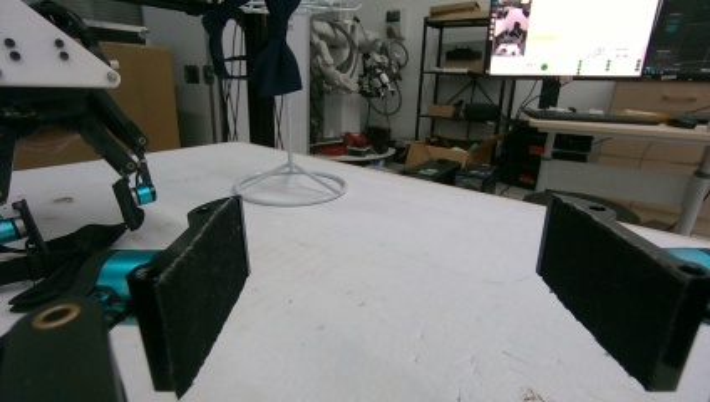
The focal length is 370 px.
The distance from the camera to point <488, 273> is 27 cm.
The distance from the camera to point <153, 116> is 192 cm.
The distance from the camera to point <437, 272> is 27 cm.
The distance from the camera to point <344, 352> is 19 cm.
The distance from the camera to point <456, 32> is 317 cm.
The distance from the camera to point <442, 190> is 46 cm.
